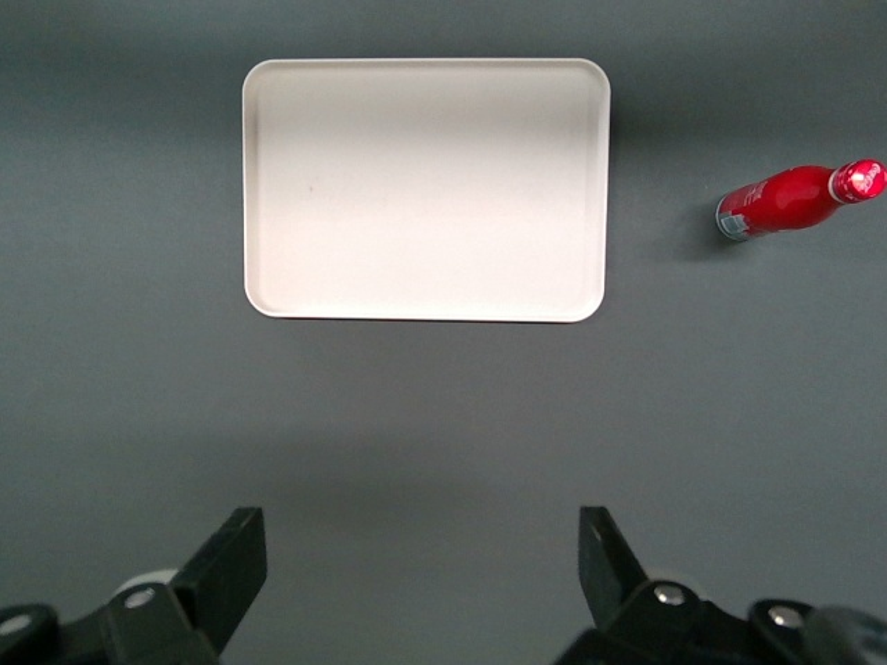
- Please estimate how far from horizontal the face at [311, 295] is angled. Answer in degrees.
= 1
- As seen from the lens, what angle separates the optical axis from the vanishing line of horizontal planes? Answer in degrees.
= 85
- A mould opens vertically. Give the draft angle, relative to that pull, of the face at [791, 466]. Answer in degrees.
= 90
